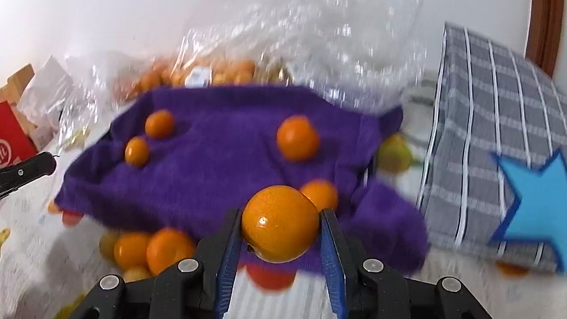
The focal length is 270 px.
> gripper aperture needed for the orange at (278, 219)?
About 3.2 cm across.
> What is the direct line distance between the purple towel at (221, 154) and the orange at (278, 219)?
Close to 19.2 cm.
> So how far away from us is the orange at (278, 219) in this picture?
Estimated at 10.3 cm.
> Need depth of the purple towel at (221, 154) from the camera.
Depth: 28.3 cm.
